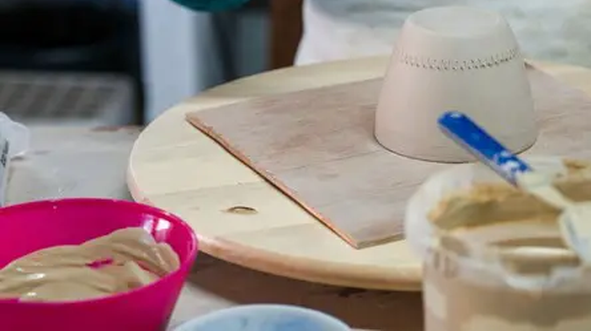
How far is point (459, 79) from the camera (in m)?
1.158
